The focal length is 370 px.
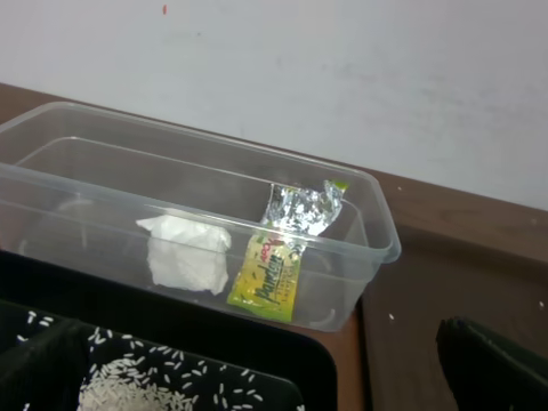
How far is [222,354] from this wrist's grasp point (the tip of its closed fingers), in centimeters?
18.3

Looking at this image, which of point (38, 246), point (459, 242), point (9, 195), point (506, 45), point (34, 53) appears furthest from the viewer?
point (34, 53)

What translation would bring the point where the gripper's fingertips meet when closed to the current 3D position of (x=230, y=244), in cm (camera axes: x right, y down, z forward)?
(-2.8, -0.6, 16.7)

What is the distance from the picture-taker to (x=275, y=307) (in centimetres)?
29.8

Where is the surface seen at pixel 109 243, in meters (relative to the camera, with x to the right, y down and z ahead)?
(-0.123, 0.028, 0.273)

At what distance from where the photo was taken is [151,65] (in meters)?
0.562

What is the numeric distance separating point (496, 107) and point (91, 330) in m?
0.605

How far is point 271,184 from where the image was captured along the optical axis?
366mm

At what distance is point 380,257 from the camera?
257mm

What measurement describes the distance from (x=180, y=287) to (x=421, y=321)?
22.2 cm

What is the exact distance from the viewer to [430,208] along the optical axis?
1.828ft

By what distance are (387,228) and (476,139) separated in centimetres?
40.2

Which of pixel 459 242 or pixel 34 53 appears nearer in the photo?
pixel 459 242

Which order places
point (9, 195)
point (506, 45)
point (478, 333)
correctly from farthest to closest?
1. point (506, 45)
2. point (9, 195)
3. point (478, 333)

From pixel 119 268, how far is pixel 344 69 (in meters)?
0.426

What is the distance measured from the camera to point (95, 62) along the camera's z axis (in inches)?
22.24

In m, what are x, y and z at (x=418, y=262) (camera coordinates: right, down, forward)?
(0.165, 0.064, 0.427)

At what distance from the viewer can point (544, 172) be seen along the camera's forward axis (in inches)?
24.13

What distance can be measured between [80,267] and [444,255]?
0.394 meters

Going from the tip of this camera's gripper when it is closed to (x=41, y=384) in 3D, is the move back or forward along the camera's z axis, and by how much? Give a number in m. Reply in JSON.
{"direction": "back", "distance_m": 0.020}

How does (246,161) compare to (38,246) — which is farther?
(246,161)

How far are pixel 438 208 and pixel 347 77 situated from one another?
0.787ft

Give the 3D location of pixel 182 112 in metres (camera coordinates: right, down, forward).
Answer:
(-0.149, -0.151, 0.597)

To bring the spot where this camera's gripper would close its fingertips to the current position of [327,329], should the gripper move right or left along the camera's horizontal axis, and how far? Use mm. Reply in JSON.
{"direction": "right", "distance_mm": 47}

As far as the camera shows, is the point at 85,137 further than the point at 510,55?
No

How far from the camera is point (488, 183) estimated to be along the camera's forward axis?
2.058ft

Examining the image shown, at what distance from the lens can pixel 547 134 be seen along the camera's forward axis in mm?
581
